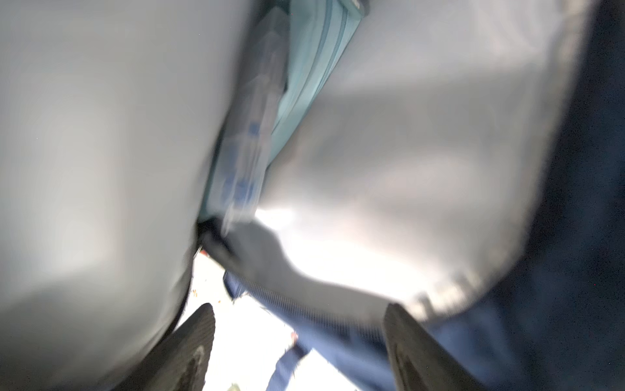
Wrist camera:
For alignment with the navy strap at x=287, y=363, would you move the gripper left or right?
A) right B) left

B

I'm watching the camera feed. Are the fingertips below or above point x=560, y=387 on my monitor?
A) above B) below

A

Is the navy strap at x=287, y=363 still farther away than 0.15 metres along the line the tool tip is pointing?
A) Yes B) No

B

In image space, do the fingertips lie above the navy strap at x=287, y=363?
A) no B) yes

B

